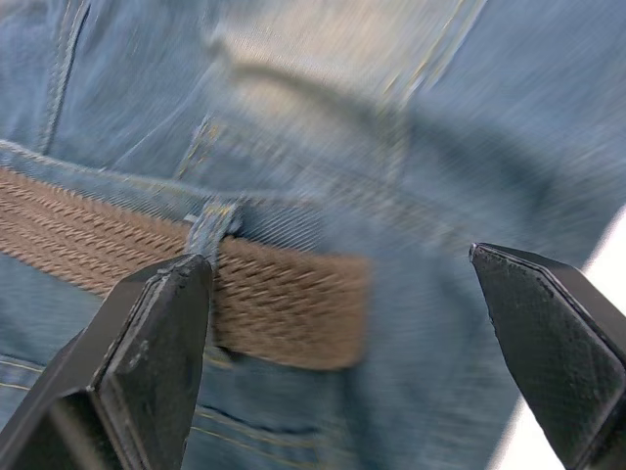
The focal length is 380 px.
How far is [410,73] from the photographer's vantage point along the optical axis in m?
0.138

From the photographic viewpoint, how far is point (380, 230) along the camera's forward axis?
12.1 centimetres

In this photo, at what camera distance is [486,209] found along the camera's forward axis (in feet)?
0.389

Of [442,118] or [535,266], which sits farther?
[442,118]

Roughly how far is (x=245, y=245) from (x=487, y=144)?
8.1 cm

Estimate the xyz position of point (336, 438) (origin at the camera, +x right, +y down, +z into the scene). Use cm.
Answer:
(0.7, 6.1, 11.1)

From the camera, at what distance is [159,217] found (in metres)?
0.118

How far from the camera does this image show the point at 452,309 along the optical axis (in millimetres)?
114

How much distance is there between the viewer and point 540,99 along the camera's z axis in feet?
0.413

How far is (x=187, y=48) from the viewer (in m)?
0.169

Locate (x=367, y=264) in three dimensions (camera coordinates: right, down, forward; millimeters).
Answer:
(16, 11, 116)

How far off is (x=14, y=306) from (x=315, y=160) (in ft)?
0.381

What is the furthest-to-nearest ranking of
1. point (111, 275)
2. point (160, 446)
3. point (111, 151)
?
point (111, 151), point (111, 275), point (160, 446)

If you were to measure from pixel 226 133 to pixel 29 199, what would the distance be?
72 millimetres

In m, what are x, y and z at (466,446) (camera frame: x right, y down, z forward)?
(0.043, 0.061, 0.106)

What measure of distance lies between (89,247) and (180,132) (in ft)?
0.181

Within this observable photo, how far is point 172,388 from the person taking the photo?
0.070m

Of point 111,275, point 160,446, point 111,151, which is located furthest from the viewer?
point 111,151

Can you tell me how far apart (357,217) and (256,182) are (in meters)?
0.036

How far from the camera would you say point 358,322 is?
0.111 m

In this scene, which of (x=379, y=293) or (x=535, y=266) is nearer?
(x=535, y=266)
